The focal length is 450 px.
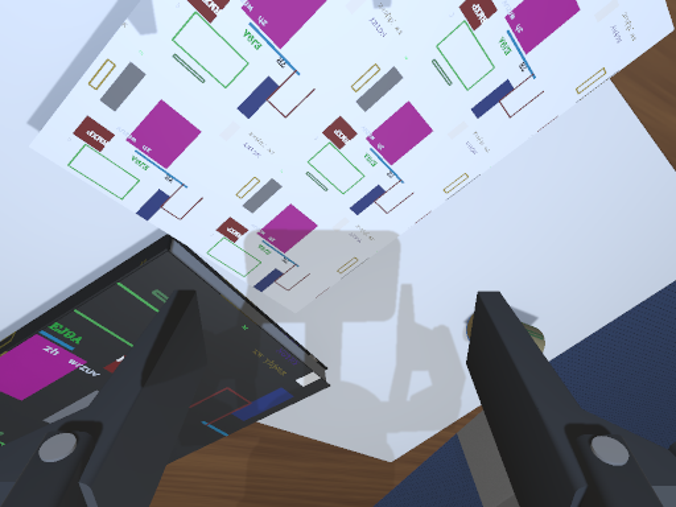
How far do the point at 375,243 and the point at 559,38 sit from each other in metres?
0.124

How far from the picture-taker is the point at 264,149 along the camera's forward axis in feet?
0.665

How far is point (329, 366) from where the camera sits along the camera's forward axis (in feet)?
1.086

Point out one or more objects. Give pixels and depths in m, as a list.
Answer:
- book (325, 116): 0.197 m

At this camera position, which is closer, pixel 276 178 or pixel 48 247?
pixel 276 178

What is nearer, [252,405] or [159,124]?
[159,124]

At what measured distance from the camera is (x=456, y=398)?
0.383 m

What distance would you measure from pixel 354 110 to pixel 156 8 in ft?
0.275

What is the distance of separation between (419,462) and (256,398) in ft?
0.738

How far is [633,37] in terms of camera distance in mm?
193

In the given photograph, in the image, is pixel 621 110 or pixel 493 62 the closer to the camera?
pixel 493 62

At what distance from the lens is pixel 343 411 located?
0.372 metres

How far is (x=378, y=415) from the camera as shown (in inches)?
15.11

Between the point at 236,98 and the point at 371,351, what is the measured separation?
0.205 m

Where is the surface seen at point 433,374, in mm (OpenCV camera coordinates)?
(75, 95, 356)

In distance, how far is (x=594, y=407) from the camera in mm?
2377

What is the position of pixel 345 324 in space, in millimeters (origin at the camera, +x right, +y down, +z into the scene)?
(5, 47, 304)

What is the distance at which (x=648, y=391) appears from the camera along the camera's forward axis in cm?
234.8
